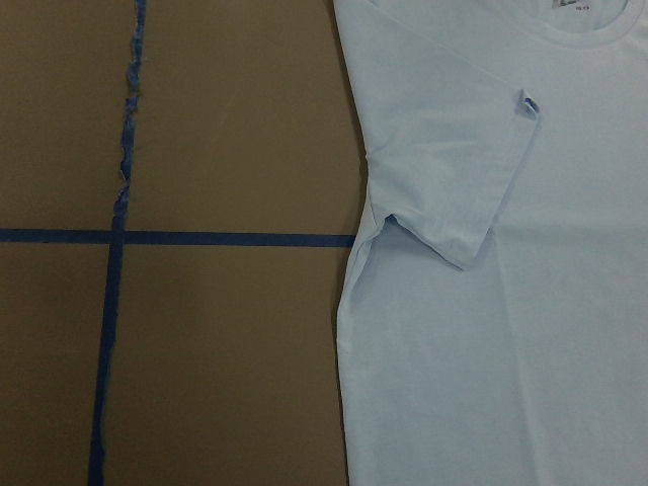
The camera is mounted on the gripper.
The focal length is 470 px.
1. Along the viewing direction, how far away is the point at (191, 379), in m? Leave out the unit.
0.33
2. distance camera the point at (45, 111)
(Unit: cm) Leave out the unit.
36
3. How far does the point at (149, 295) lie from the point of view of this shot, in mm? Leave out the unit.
336
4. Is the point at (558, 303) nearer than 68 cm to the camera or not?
Yes.
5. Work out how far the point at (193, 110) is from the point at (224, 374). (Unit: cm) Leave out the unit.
21
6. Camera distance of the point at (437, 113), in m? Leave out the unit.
0.41
